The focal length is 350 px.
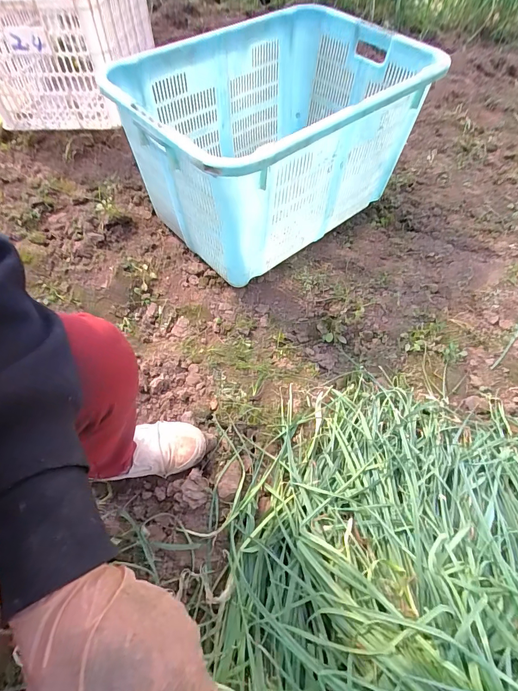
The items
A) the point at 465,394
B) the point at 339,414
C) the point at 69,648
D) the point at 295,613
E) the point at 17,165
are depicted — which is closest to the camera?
the point at 69,648

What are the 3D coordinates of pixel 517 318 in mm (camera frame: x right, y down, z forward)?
(681, -72, 942)

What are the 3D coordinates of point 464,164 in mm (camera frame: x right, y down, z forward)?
(785, -690, 1359)

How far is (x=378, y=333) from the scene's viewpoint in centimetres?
90.4

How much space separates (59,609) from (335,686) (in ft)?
1.309

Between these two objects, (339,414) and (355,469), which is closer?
(355,469)

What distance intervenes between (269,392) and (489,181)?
1.180m

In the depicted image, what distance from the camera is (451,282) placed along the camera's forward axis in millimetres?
998

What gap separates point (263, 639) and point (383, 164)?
1.064 meters

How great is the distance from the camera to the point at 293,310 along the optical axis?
3.006 feet

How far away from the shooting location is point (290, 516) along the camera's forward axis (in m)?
0.599

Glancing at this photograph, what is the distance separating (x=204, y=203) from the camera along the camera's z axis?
2.284 feet

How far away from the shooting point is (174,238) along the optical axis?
3.344ft

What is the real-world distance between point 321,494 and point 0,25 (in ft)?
4.527

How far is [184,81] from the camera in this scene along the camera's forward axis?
0.840 metres

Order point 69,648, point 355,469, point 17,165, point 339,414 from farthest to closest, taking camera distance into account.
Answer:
1. point 17,165
2. point 339,414
3. point 355,469
4. point 69,648

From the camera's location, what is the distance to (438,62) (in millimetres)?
805

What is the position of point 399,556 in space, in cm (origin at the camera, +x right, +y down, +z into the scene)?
(20.4, 30.8, 52.1)

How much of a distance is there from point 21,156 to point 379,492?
1.447 m

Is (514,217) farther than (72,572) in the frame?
Yes

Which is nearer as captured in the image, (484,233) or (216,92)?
(216,92)

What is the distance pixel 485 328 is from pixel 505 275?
0.231 metres

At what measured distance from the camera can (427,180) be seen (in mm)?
1262
